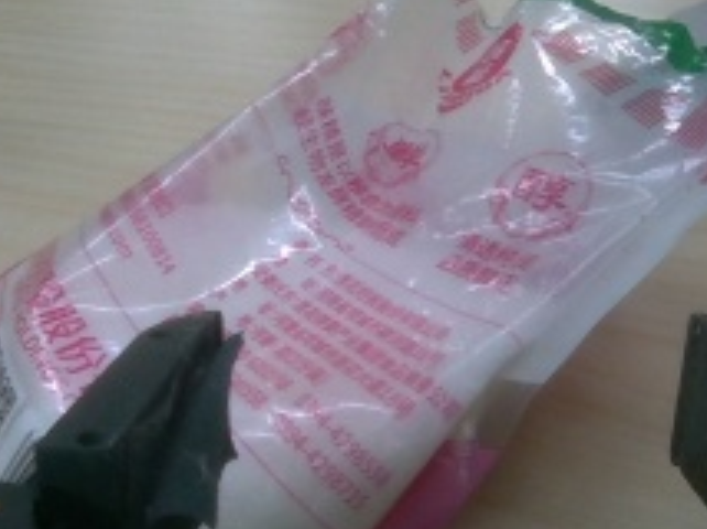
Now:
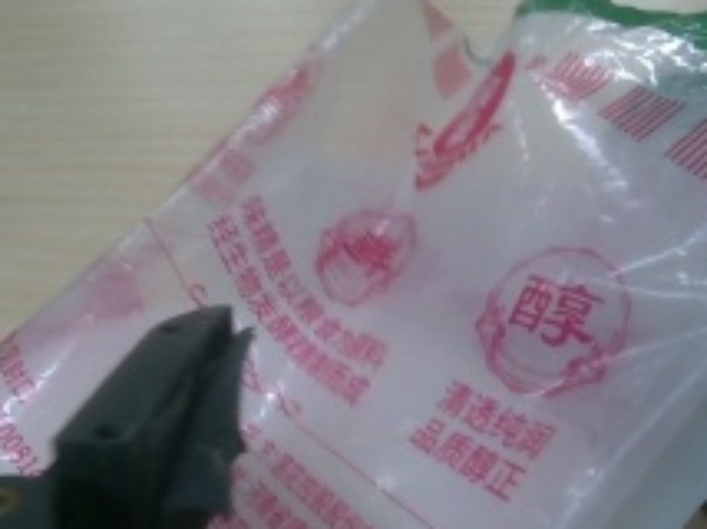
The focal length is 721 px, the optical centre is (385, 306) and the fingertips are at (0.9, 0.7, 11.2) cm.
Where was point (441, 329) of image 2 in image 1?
[458, 202]
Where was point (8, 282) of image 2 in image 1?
[61, 190]
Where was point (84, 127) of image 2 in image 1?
[119, 74]
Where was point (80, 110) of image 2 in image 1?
[115, 61]
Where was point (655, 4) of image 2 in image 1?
[624, 8]
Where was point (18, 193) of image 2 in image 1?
[63, 121]
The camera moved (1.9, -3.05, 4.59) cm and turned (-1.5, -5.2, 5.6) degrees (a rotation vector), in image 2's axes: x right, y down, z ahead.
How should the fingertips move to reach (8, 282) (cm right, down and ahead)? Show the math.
Match in image 1: (61, 190)
Lens distortion: small
Corrected for the turn = (61, 190) rotated by (1.5, 5.2, -5.6) degrees = (125, 203)
Disparity in x = 125 − 8 = 117 px
Pixels from centre = 125 − 385 = -260 px
Depth = (focal length × move right − pixels from centre × move ahead) ÷ disparity = (721 × 1.9 − (-260) × 4.59) ÷ 117 = (1369.9 − (-1193.4)) ÷ 117 = 2563.3 ÷ 117 = 21.9 cm
Right of the camera = (x − centre x) × depth ÷ focal length = (8 − 385) × 21.9 ÷ 721 = -11.5 cm
Down from the camera = (y − centre y) × depth ÷ focal length = (282 − 306) × 21.9 ÷ 721 = -0.7 cm
Offset = (right, down, depth) − fingertips = (-11.5, -0.7, 21.9) − (0.9, 0.7, 11.2) = (-12.4, -1.4, 10.7) cm
Would the fingertips close on that exact spot? no
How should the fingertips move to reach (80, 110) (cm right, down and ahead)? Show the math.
Match in image 1: (115, 61)
Lens distortion: small
Corrected for the turn = (115, 61) rotated by (1.5, 5.2, -5.6) degrees = (163, 72)
Disparity in x = 163 − 80 = 83 px
Pixels from centre = 163 − 385 = -222 px
Depth = (focal length × move right − pixels from centre × move ahead) ÷ disparity = (721 × 1.9 − (-222) × 4.59) ÷ 83 = (1369.9 − (-1018.98)) ÷ 83 = 2388.88 ÷ 83 = 28.8 cm
Right of the camera = (x − centre x) × depth ÷ focal length = (80 − 385) × 28.8 ÷ 721 = -12.2 cm
Down from the camera = (y − centre y) × depth ÷ focal length = (110 − 306) × 28.8 ÷ 721 = -7.8 cm
Offset = (right, down, depth) − fingertips = (-12.2, -7.8, 28.8) − (0.9, 0.7, 11.2) = (-13.1, -8.5, 17.6) cm
Would the fingertips close on that exact spot? no
